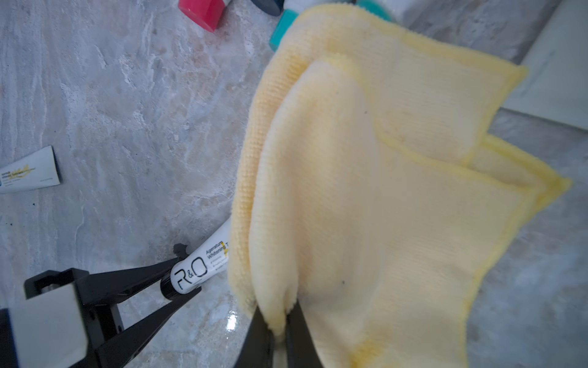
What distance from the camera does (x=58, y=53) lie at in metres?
0.243

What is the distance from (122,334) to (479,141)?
26.8 centimetres

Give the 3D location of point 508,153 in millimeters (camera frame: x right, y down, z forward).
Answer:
(124, -16, 114)

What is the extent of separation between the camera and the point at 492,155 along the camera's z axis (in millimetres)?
116

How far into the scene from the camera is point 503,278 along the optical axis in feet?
0.423

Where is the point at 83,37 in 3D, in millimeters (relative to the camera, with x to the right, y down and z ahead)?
(-219, -149, 224)

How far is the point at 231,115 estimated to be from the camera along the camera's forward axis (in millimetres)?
177

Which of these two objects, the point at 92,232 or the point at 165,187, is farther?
the point at 92,232

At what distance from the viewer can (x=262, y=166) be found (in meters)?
0.073

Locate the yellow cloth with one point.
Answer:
[382, 191]

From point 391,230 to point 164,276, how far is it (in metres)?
0.198

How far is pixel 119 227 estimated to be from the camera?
10.02 inches

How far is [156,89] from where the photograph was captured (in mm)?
201

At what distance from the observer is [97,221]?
26.8 cm

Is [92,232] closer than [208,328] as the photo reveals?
No

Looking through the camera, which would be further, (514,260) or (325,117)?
(514,260)

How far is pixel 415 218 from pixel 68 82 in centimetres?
38.2
